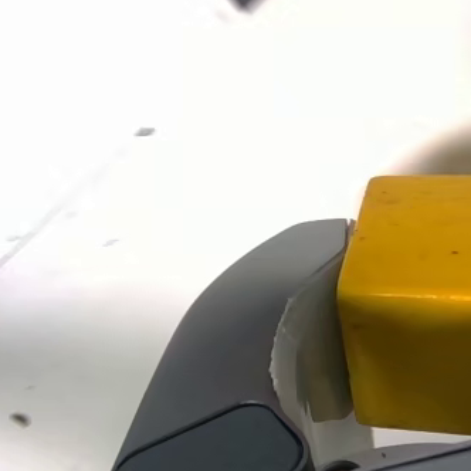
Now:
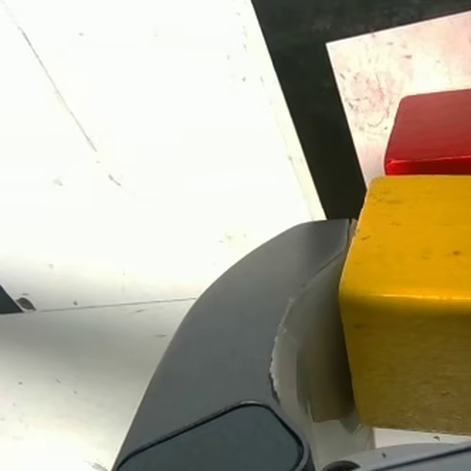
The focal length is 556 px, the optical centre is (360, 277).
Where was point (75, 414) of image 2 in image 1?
[101, 410]
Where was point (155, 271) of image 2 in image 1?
[54, 140]
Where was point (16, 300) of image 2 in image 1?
out of view
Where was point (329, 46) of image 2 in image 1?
out of view
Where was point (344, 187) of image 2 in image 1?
out of view
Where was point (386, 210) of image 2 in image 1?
moved
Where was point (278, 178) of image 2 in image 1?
out of view
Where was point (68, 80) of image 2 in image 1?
out of view
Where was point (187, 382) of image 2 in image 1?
on the gripper
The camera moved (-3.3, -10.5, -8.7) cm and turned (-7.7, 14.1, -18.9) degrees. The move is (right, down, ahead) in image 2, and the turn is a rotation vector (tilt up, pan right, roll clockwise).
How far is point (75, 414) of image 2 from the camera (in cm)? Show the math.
Same point in image 1: (101, 410)
Lens distortion: small
Corrected for the turn = (101, 410) rotated by (7.7, -14.1, 18.9) degrees = (-107, 221)
Disparity in y = 221 - 414 = -193 px
Pixels from centre = 221 - 277 = -56 px
Depth = (focal length * move down - pixels from centre * move ahead) / disparity = (556 * (-10.5) - (-56) * (-8.7)) / (-193) = (-5838 - 487.2) / (-193) = -6325.2 / (-193) = 32.8 cm
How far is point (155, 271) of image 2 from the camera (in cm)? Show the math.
Same point in image 1: (54, 140)
Lens distortion: small
Corrected for the turn = (54, 140) rotated by (7.7, -14.1, 18.9) degrees = (-86, -120)
Disparity in y = -120 - 271 = -391 px
Pixels from centre = -120 - 277 = -397 px
Depth = (focal length * move down - pixels from centre * move ahead) / disparity = (556 * (-10.5) - (-397) * (-8.7)) / (-391) = (-5838 - 3453.9) / (-391) = -9291.9 / (-391) = 23.8 cm
